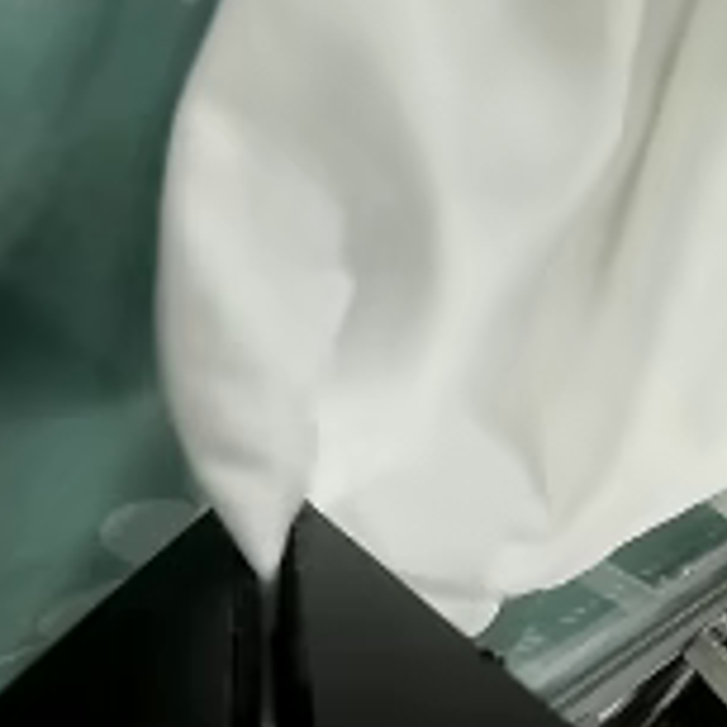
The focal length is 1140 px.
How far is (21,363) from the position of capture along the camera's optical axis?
15.2cm

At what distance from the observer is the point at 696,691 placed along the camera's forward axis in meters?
0.724

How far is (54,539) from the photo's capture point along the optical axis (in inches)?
7.12

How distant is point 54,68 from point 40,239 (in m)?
0.023

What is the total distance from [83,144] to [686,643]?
0.616 metres

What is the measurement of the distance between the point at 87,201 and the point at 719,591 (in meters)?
0.574

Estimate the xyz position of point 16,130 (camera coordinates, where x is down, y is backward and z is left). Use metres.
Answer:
(-0.027, -0.129, 0.040)

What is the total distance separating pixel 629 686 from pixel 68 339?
0.542m

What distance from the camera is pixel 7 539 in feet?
0.565

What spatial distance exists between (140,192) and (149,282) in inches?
0.63

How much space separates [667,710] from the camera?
0.735 m

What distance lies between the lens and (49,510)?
6.91 inches

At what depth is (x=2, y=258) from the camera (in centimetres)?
13.9

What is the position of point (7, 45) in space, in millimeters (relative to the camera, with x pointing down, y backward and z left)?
(-35, -121, 39)

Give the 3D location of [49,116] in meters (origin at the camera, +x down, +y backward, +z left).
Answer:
(-0.029, -0.131, 0.037)

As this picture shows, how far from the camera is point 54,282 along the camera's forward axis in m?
0.147

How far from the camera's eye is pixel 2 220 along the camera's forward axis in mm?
135
